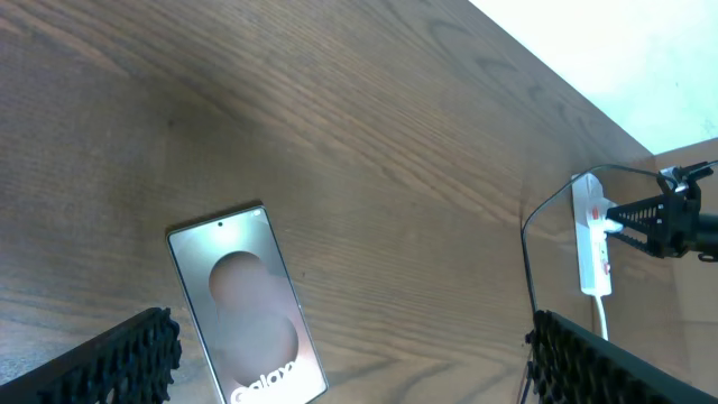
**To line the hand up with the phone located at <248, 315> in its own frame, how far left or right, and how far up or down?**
Left by 86 mm / down by 128 mm

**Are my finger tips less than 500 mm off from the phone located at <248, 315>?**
Yes

